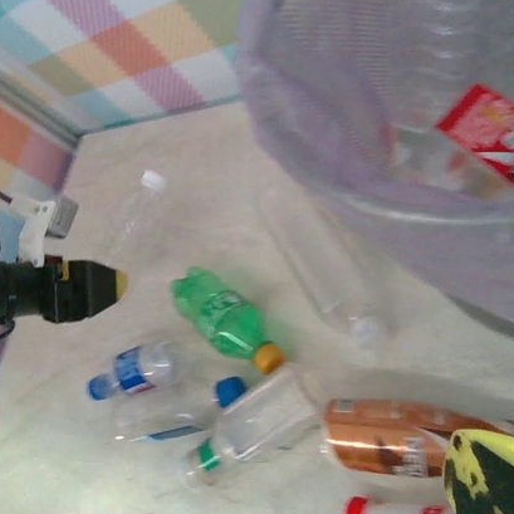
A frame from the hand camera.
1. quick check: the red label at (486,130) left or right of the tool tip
Right.
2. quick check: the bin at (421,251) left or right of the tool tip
Right.
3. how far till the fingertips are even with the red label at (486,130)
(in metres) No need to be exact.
0.21 m.
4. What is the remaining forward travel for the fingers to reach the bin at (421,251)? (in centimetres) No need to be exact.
12 cm.
